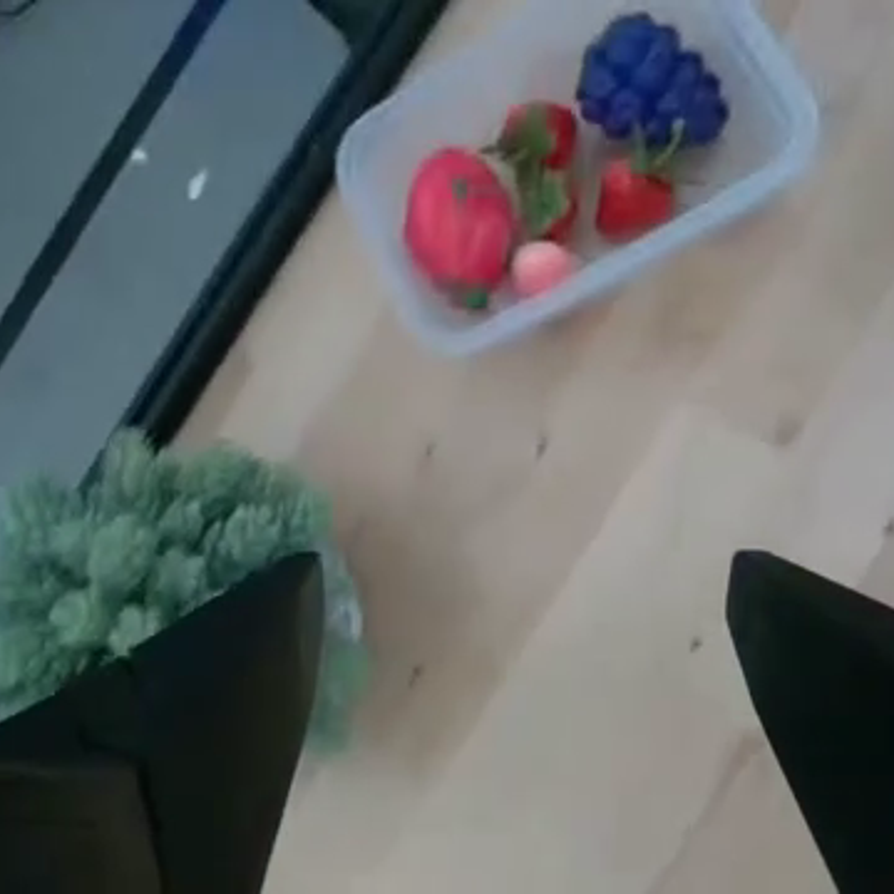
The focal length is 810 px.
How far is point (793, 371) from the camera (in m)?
0.321
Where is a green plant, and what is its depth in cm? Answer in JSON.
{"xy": [130, 569], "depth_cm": 24.9}
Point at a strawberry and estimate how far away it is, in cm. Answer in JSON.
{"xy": [634, 197], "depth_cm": 32.5}
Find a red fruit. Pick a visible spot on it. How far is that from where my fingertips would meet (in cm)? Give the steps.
Where the fingertips would meet: at (533, 595), depth ≈ 11.0 cm
Red fruit: at (458, 222), depth ≈ 32.9 cm
Ahead = object depth - fingertip depth = 32.9 - 11.0 = 21.9 cm
Right of the fingertips ≈ -1.0 cm
Down from the fingertips ≈ -11.4 cm
Distance = √(ahead² + right² + down²) = √(21.9² + (-1.0)² + (-11.4)²) = 24.7 cm
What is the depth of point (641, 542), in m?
0.327
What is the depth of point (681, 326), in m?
0.338
